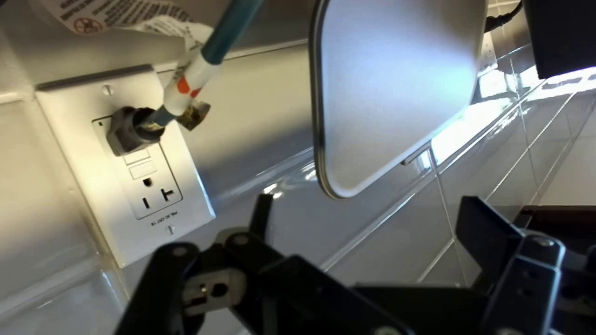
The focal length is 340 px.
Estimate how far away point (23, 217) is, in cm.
17.4
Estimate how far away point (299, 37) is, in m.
0.321
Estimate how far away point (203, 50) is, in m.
0.122
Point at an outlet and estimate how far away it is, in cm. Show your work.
Pixel: (141, 186)
Opposite edges: (77, 180), (180, 132)
Apparent size = √((180 - 77)² + (180 - 132)²) = 114 px
Actual size ≈ 6.4 cm
Depth = focal length · actual size / apparent size = 340 · 6.4 / 114 = 19.1 cm
